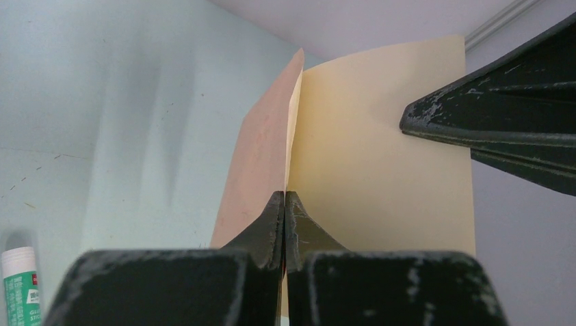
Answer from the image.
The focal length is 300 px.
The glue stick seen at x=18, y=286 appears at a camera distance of 23.1 centimetres.
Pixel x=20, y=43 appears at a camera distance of 33.3 centimetres.
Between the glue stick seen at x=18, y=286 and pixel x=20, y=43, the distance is 27.0 centimetres.
